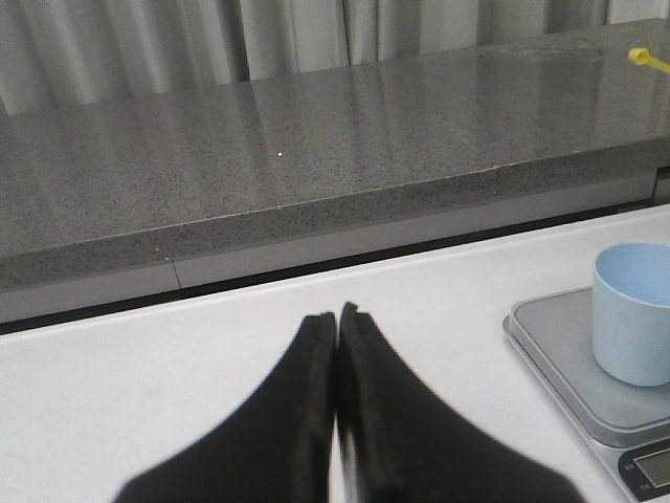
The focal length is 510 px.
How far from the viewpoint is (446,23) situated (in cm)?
113.2

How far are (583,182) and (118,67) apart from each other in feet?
2.93

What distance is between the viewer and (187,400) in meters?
0.45

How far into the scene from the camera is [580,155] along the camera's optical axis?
58.5cm

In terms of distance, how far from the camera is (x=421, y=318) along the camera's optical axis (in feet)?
1.68

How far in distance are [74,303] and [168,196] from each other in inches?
6.00

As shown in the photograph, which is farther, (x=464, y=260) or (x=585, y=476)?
(x=464, y=260)

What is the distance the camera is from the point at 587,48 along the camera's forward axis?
0.99 meters

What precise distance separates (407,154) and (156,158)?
350 millimetres

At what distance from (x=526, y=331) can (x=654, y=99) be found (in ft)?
1.54

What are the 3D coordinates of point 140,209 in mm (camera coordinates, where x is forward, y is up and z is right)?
(579, 22, -219)

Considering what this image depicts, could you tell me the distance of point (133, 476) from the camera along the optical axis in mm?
378

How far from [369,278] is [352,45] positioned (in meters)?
0.69

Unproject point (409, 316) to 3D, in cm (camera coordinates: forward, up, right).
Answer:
(51.4, -8.9, 7.4)

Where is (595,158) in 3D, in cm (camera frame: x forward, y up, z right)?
(59.0, 7.9, 29.6)

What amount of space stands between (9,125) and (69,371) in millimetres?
673

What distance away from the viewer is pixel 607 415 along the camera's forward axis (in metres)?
0.35

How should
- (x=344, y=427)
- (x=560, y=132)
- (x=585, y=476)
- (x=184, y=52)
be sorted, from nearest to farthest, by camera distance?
(x=344, y=427) → (x=585, y=476) → (x=560, y=132) → (x=184, y=52)

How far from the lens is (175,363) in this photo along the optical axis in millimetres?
494

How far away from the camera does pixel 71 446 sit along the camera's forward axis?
16.57 inches

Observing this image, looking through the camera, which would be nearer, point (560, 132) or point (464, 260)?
point (464, 260)

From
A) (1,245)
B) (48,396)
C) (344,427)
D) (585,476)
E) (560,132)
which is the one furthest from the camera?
(560,132)

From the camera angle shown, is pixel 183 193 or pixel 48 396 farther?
pixel 183 193
